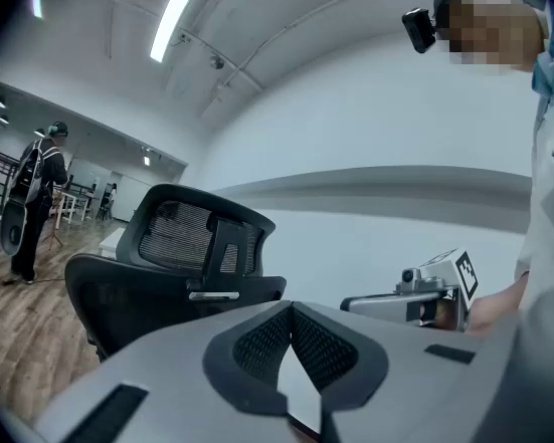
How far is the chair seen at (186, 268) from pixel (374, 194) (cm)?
roughly 77.1 cm
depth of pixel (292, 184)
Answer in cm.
roughly 99.7 cm
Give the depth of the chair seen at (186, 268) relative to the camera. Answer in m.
roughly 0.248 m
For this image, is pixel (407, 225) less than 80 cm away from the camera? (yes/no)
yes
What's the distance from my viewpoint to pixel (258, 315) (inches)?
roughly 3.2 in
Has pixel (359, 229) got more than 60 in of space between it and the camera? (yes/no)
no
